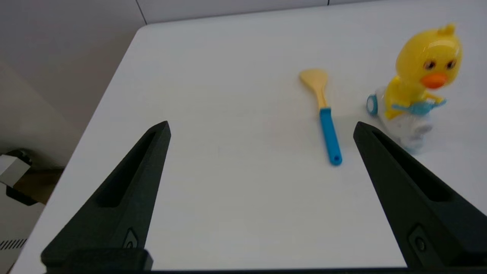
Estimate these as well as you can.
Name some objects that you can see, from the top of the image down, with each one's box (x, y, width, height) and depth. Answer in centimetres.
1. yellow duck toy: [384, 24, 78, 96]; 22.3 cm
2. blue and yellow spatula: [299, 69, 43, 97]; 36.6 cm

